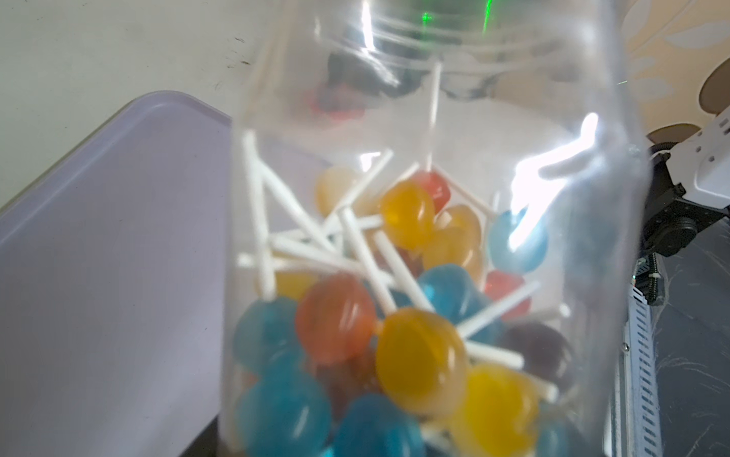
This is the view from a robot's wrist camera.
Query: Estimate the camera's range to the surface at (214, 109). (Unit: cm) Roughly is fine. Return JSON.
Result: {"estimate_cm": 37}
Query: Estimate the camera's range to the surface at (134, 118). (Unit: cm) Roughly is fine. Return JSON.
Result: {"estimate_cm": 35}
Query: Estimate the camera's range to the surface at (166, 40). (Unit: cm) Roughly is fine. Return JSON.
Result: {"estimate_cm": 40}
Query: Estimate the camera's range to the surface at (40, 136). (Unit: cm) Roughly is fine. Return JSON.
Result: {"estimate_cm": 32}
Query: Estimate the camera's range to the surface at (19, 241). (Unit: cm) Roughly is fine. Return JSON.
Result: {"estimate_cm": 28}
Query: Estimate the camera's range to the surface at (669, 450). (Unit: cm) Roughly is fine. Return JSON.
Result: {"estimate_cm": 36}
Query: Looking at this photo, what's the depth of the surface at (145, 451), in cm? Roughly is fine. Return JSON.
Result: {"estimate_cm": 25}
